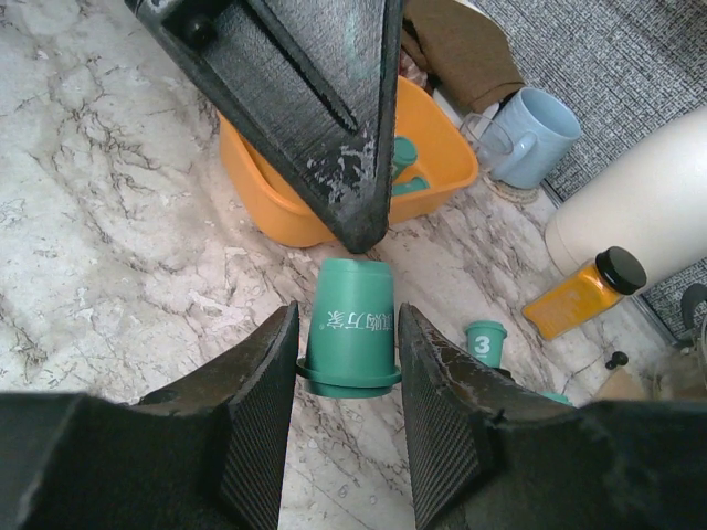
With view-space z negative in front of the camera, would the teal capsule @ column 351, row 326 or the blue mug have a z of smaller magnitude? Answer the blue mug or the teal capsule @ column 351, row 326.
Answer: The teal capsule
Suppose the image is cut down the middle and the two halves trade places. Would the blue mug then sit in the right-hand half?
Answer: No
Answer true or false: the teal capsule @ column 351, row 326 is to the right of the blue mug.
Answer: False
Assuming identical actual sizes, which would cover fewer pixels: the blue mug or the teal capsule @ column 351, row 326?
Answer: The blue mug
